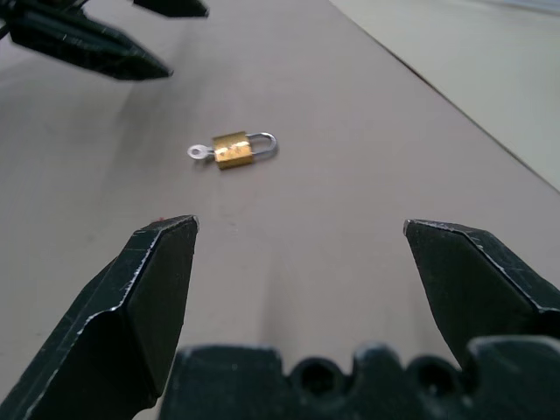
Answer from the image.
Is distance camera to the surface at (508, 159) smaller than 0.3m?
yes
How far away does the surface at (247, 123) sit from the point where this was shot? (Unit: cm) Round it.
24cm
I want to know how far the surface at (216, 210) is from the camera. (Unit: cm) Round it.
20cm
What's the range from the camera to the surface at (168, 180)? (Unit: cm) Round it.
21cm
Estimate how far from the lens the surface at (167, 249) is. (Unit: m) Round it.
0.08m
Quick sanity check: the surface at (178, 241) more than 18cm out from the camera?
no
